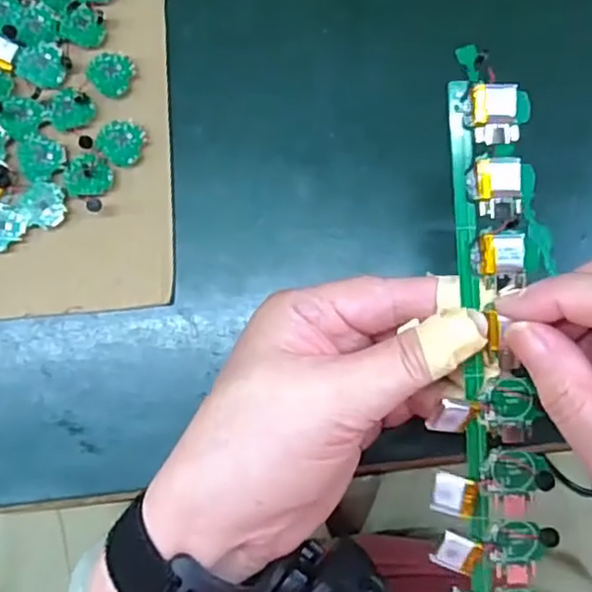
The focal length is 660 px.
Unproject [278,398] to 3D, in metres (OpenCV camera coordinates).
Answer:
(-0.005, 0.035, 0.233)

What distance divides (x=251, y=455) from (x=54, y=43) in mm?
260

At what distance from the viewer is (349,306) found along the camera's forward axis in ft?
0.82

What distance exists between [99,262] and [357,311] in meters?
0.17

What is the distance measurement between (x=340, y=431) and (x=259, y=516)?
0.04m

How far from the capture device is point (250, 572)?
25.2 centimetres

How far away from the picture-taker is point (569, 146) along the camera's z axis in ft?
1.13

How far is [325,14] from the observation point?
364 mm

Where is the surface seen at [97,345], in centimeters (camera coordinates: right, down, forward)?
(-10.0, 2.4, 35.2)

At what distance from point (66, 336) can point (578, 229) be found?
273 millimetres

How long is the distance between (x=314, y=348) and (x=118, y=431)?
0.15 metres

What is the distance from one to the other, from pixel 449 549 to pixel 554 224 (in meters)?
0.18

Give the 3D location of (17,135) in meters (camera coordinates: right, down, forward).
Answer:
(-0.146, -0.085, 0.356)

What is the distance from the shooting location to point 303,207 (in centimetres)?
35.2

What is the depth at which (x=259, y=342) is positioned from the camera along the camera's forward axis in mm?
247

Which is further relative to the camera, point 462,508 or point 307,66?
point 307,66

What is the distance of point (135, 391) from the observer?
34.8 centimetres

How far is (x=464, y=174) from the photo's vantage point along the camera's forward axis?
0.800 feet

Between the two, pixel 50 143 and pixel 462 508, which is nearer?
pixel 462 508

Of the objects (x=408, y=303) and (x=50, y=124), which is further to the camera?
(x=50, y=124)

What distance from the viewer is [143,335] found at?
1.149 ft
